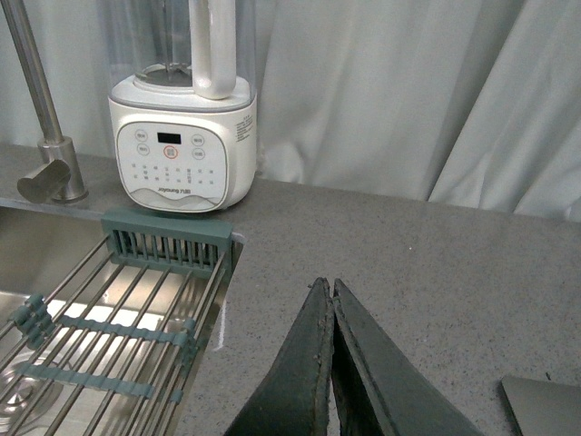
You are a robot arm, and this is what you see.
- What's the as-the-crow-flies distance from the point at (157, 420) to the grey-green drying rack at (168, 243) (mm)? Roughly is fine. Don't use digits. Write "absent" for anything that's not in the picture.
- Two hundred sixty-three millimetres.
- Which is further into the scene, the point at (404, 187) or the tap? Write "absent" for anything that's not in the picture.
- The point at (404, 187).
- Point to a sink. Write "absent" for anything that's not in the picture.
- (36, 263)
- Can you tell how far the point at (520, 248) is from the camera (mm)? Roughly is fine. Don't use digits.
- Five hundred seventy-one millimetres.
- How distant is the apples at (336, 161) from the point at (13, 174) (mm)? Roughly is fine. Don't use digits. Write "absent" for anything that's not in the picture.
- absent
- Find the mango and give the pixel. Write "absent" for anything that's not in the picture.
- absent
